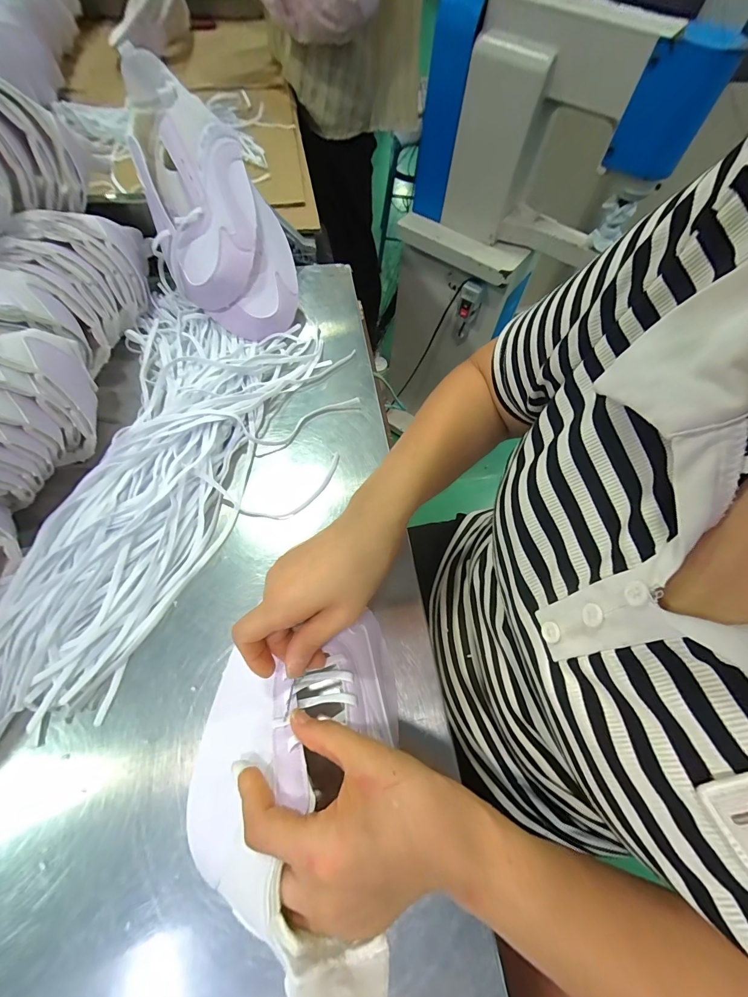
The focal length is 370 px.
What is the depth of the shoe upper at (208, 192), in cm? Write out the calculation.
Endpoints: (123, 43), (267, 336)
True size ≈ 39.5 cm
Size in the image = sqrt((267 - 123)^2 + (336 - 43)^2) = 326 px
Distance = focal length * true size / size in the image = 370 * 39.5 / 326 = 44.8 cm
